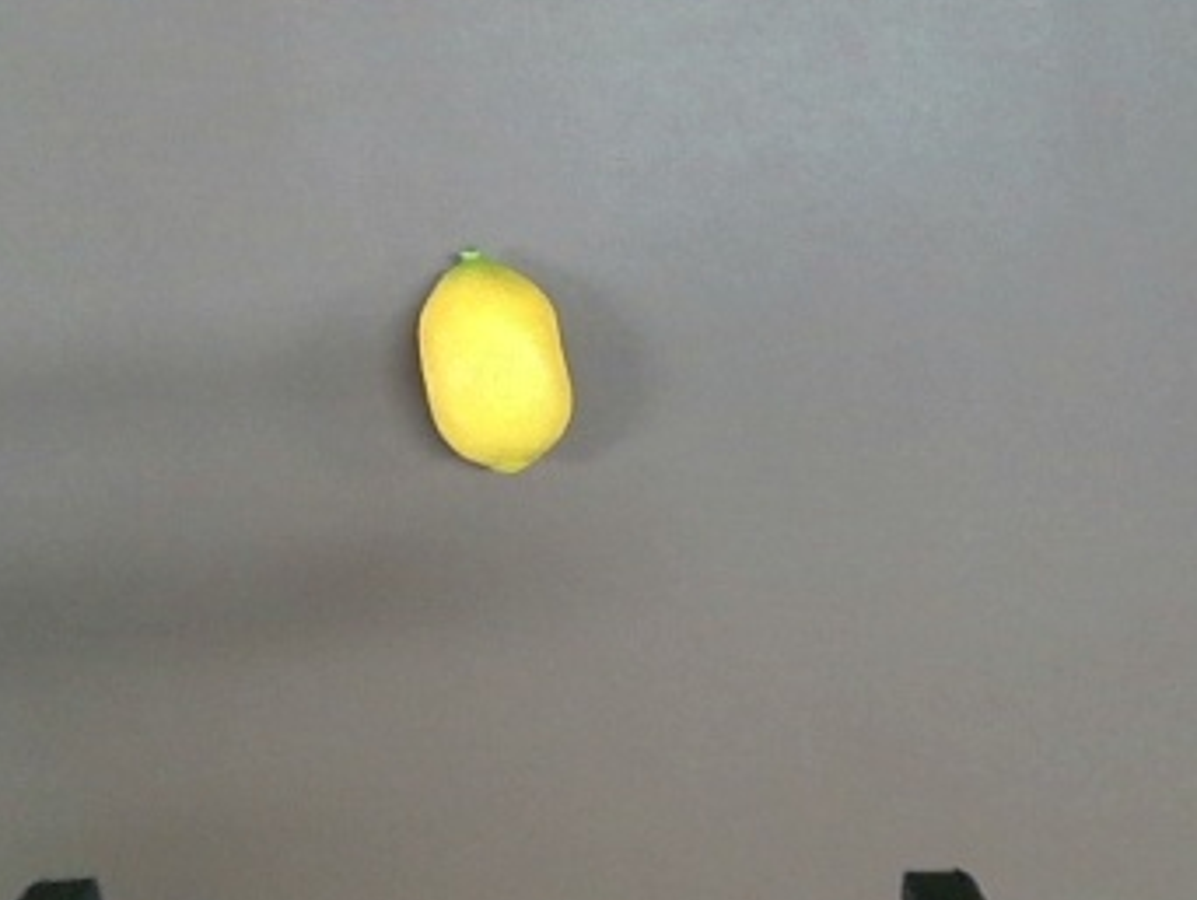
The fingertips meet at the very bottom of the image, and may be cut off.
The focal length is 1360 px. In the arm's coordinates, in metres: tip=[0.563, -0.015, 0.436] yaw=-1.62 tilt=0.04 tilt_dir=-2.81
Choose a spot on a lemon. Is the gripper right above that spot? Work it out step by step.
Lemon: pixel (498, 386)
Going straight down, the gripper lands at: (547, 405)
Gap right in the picture ≈ -0.019 m
Gap up in the picture ≈ 0.008 m
Picture right, in the arm's axes = (cos(yaw), sin(yaw)) = (cos(-1.62), sin(-1.62)) = (-0.049, -0.999)
Picture up, in the arm's axes = (-sin(yaw), cos(yaw)) = (0.999, -0.049)
Move = gap right * picture right + gap up * picture up = -0.019 * (-0.049, -0.999) + 0.008 * (0.999, -0.049) = (0.009, 0.019) m
New position = tip + move = (0.563, -0.015) + (0.009, 0.019) = (0.572, 0.004) m
Distance to move = sqrt(0.009^2 + 0.019^2) = 0.021 m
Lined up (within 0.02 m)? 0.021 >= 0.02, so no
